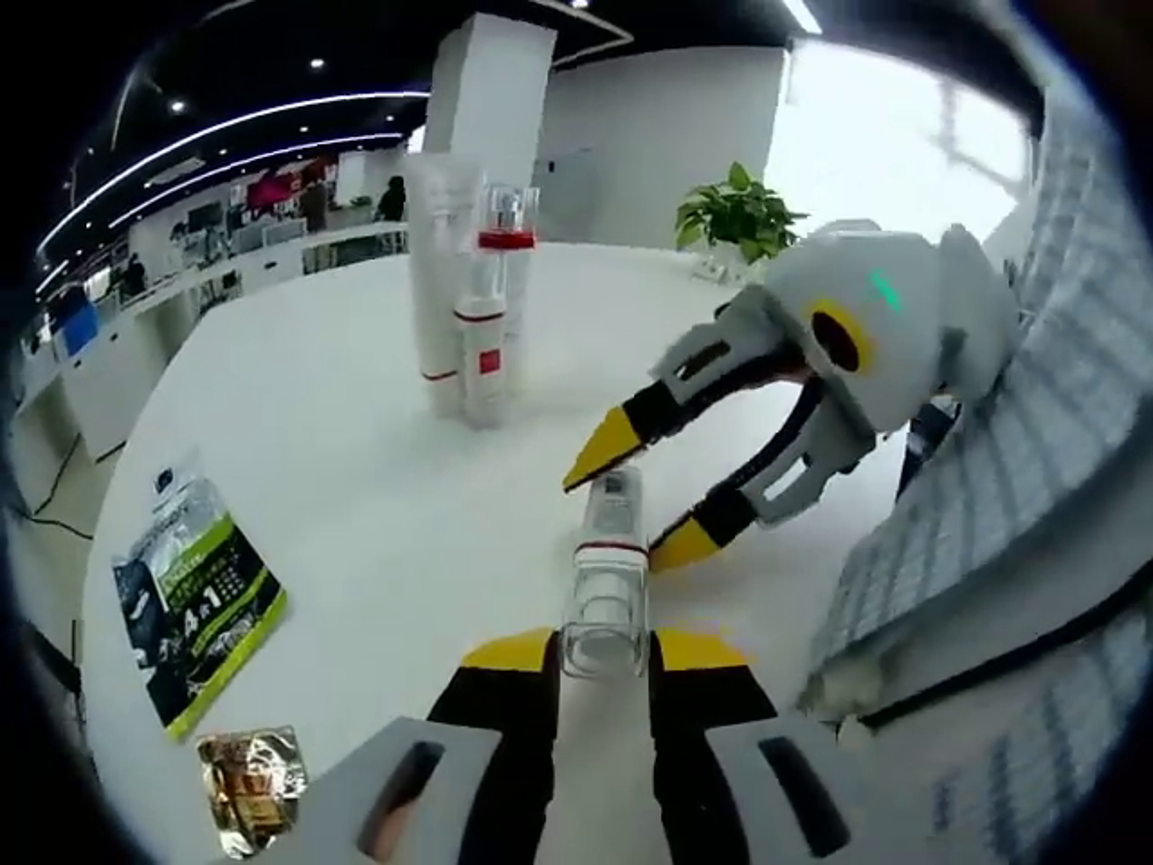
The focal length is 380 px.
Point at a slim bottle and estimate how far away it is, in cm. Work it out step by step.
Pixel: (606, 573)
Edges: (571, 572), (647, 572)
Size in pixels = 647 - 571 = 76 px
True size ~ 2.6 cm
Depth = focal length * true size / size in pixels = 380 * 2.6 / 76 = 13.0 cm
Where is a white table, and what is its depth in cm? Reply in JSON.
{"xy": [343, 487], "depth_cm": 19.3}
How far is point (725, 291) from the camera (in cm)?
86.6
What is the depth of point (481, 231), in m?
0.217
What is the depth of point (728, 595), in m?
0.176
